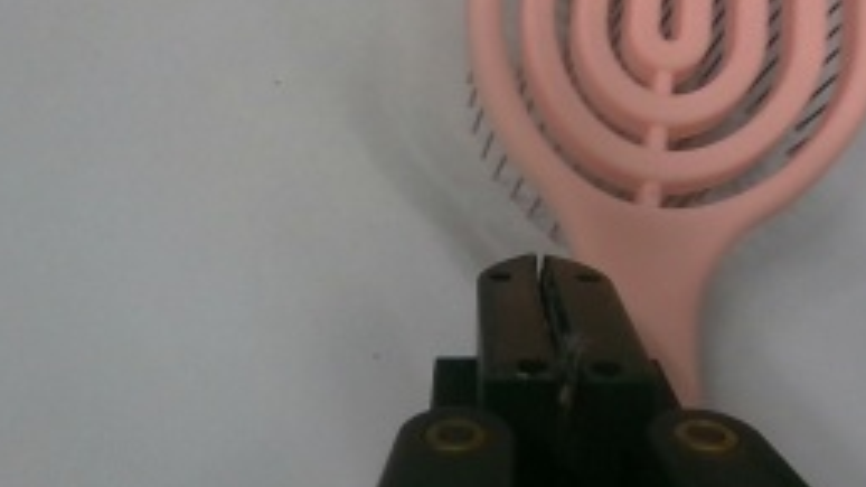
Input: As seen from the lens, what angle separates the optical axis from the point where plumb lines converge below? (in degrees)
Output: 18
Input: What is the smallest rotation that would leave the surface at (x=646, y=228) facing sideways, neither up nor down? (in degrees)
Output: 79
